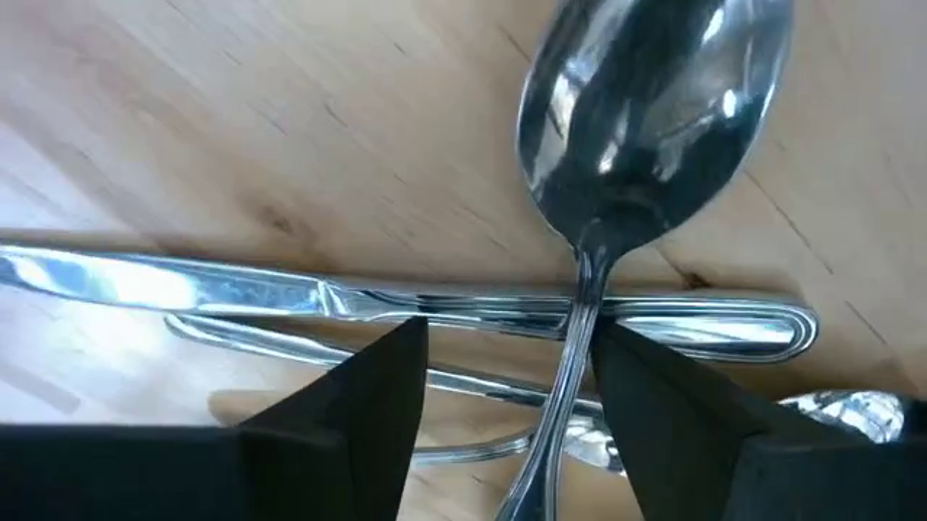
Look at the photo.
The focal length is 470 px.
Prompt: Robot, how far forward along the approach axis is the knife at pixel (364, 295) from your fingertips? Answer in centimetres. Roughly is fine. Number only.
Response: 1

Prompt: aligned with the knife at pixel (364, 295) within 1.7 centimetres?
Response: No

